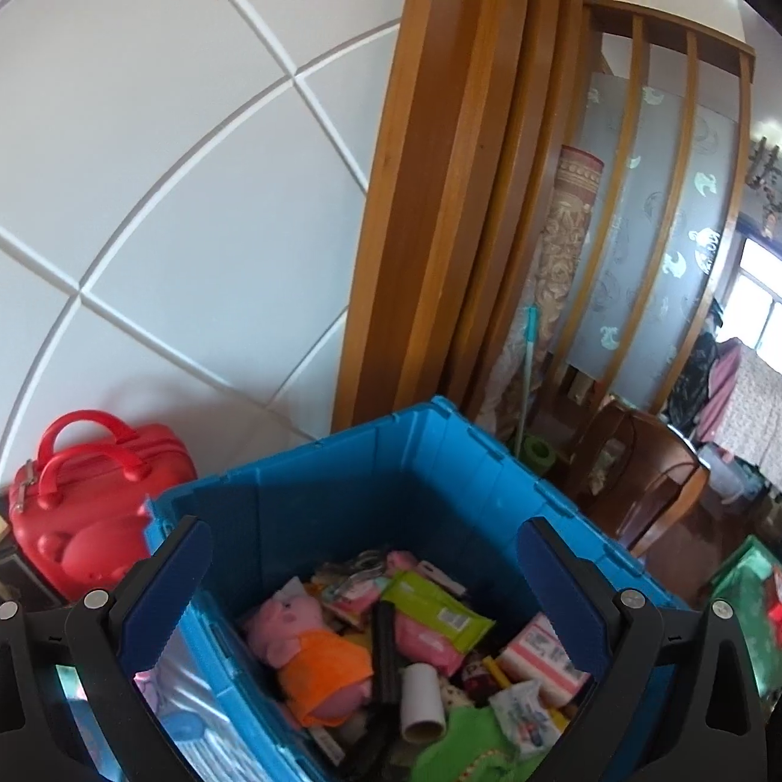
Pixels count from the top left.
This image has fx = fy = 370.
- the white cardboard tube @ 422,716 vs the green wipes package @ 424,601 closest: white cardboard tube
